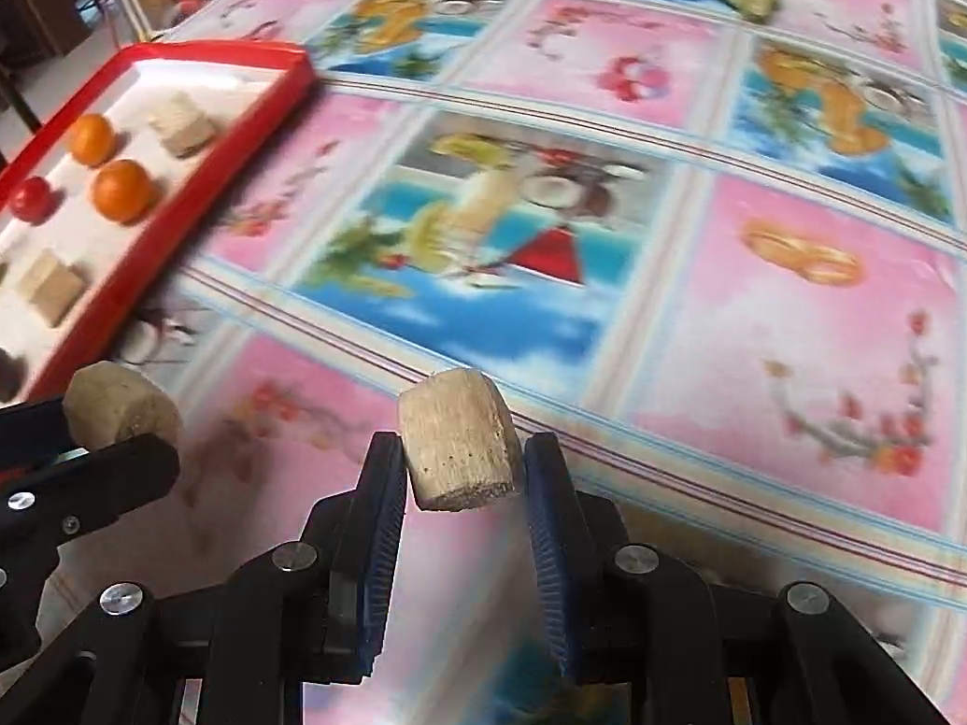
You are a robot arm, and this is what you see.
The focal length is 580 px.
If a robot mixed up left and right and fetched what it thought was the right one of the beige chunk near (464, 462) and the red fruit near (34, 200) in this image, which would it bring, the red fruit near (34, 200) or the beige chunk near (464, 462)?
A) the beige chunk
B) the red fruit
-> B
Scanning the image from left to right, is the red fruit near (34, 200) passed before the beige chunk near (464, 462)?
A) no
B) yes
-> B
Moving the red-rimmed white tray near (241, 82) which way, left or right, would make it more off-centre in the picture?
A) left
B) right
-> A
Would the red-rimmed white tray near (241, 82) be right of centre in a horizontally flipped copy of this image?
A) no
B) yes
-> B
